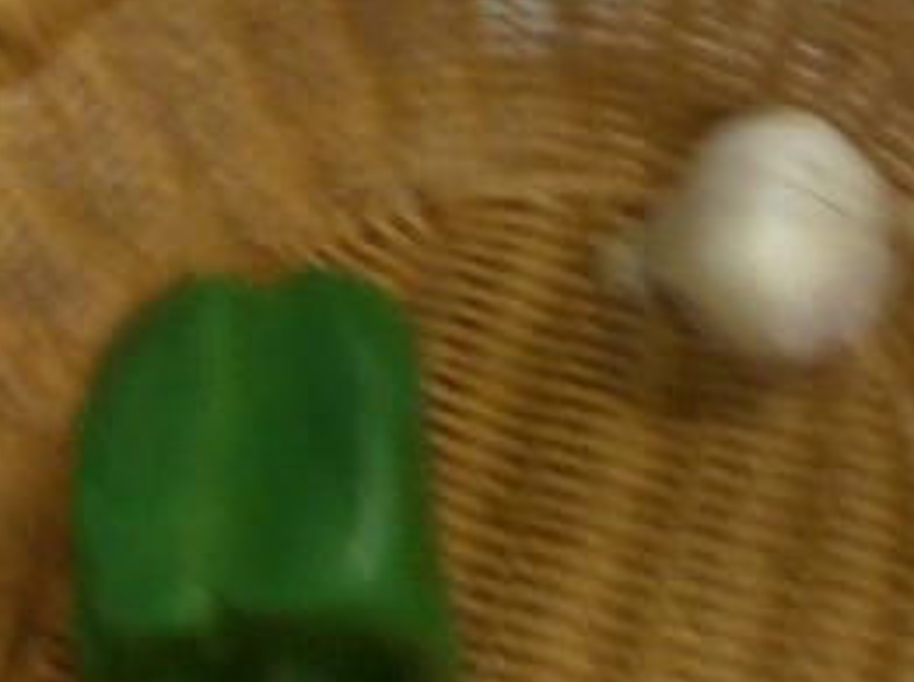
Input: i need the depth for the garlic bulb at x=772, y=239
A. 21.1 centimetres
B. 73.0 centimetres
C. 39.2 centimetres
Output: C
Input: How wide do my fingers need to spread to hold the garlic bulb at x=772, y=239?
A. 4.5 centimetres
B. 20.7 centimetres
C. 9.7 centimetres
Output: A
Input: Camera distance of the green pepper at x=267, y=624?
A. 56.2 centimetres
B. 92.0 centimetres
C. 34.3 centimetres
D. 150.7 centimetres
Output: C
